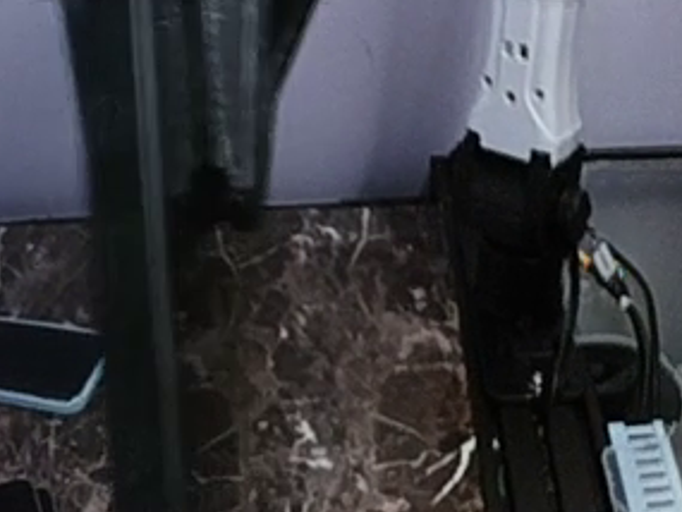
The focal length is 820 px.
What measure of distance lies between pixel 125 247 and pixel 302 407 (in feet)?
1.573

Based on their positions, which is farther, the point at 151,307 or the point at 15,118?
the point at 15,118

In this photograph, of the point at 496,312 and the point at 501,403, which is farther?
the point at 496,312

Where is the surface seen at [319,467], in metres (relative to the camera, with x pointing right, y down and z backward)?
(-0.012, 0.132, -0.504)

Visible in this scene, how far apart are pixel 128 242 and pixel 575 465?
0.467 meters

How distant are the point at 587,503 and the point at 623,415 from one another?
79 millimetres

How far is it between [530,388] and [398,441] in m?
0.096

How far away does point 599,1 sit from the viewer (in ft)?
2.242

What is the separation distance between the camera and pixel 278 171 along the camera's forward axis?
782mm

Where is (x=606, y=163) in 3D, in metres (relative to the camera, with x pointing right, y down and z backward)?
(0.256, -0.088, -0.759)

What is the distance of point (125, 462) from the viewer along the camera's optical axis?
0.074m

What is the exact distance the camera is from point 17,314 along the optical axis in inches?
24.89

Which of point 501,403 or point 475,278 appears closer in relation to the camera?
point 501,403

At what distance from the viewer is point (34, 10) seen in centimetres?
68.5

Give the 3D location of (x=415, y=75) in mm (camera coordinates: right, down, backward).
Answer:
(68, -161, -723)

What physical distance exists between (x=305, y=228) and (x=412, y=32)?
0.196 meters

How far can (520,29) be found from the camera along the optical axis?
0.462m

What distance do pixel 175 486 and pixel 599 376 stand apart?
0.518m

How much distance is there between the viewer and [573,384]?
1.767 ft

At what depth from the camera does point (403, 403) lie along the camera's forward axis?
1.787 ft

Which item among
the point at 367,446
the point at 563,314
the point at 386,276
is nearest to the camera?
the point at 367,446

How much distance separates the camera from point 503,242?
541 mm

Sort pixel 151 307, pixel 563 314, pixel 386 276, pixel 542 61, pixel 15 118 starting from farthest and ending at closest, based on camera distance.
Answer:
pixel 15 118 > pixel 386 276 > pixel 563 314 > pixel 542 61 > pixel 151 307
